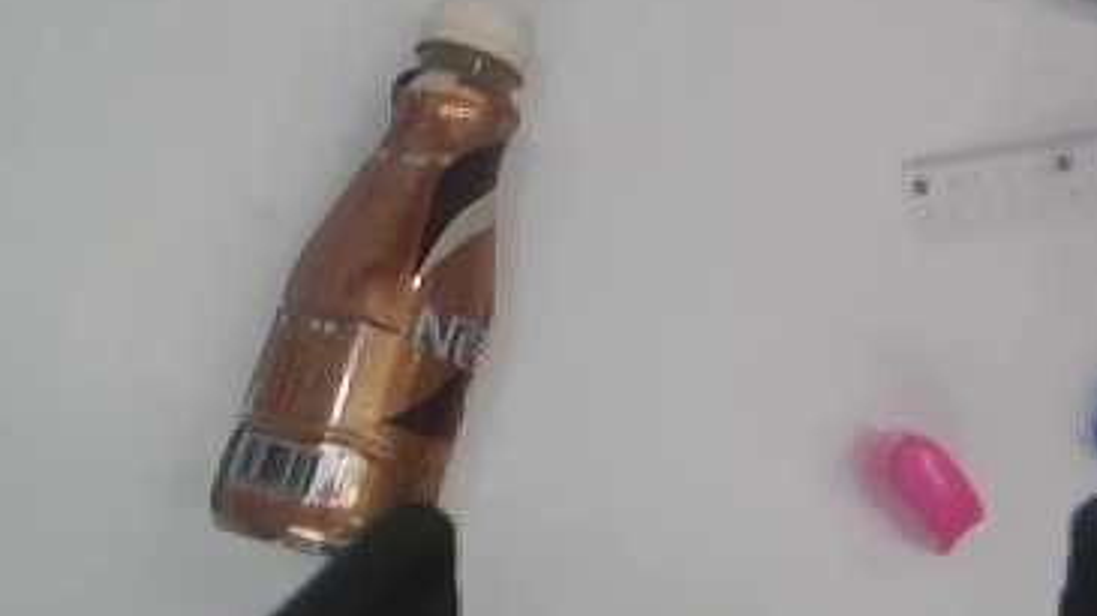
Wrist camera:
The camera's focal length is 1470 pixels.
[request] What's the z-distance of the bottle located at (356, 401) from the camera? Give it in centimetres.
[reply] Its depth is about 38.2cm.
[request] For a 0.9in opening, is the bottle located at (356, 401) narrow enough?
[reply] No
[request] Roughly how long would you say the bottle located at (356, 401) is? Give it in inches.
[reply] About 6.3in.
